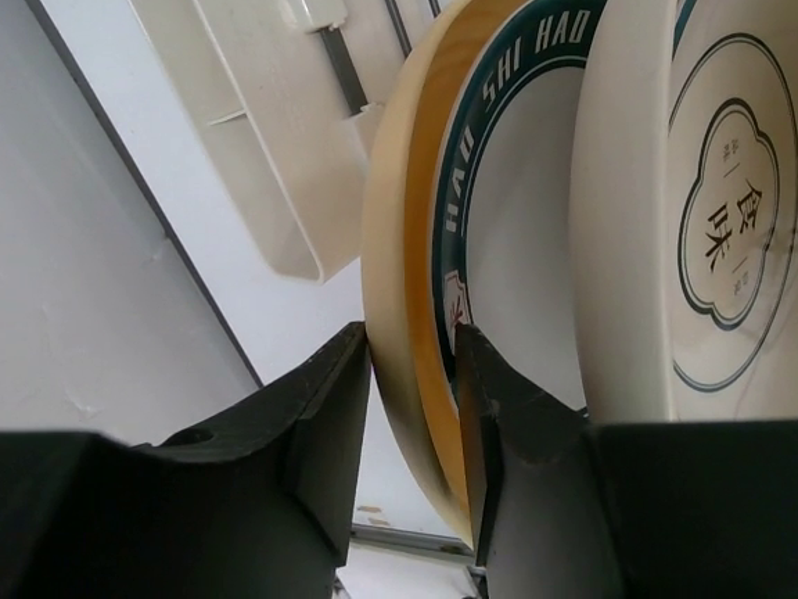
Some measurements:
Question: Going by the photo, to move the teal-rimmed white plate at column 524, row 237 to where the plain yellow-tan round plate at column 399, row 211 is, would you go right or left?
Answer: left

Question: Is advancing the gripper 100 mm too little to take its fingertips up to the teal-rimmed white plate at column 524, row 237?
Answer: no

